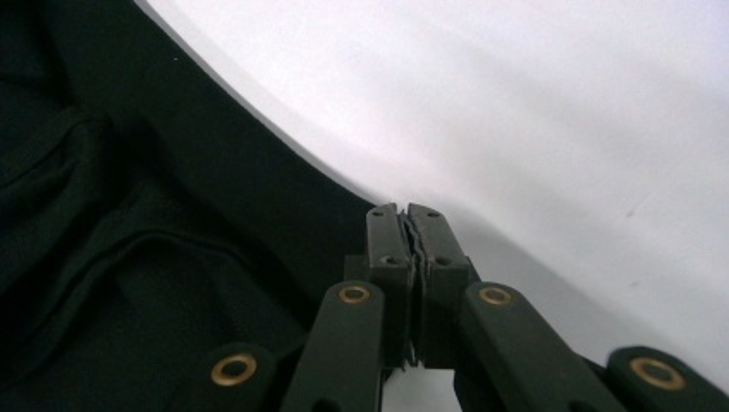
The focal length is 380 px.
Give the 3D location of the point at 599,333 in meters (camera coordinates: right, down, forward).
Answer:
(0.064, 0.035, 0.101)

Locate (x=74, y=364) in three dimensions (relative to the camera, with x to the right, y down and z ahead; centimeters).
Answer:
(-9.5, 5.3, 12.2)

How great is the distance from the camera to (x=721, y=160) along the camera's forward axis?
10.7cm

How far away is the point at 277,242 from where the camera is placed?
0.377ft

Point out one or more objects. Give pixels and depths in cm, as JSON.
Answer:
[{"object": "cloth", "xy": [147, 224], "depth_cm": 10.7}]

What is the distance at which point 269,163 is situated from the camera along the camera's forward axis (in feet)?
0.428

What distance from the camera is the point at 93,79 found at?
0.183 metres

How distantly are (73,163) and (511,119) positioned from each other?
0.466ft

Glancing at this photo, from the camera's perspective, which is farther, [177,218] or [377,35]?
[377,35]

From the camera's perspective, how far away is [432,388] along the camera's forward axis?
3.70 inches

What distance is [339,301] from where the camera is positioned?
0.226 feet

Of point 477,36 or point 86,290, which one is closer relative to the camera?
point 86,290

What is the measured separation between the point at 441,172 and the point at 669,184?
66 millimetres

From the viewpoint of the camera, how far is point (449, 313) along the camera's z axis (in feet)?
0.248

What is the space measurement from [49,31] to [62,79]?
3.9cm

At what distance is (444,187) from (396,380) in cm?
6.3

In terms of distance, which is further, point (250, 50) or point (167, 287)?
point (250, 50)

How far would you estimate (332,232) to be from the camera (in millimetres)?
110
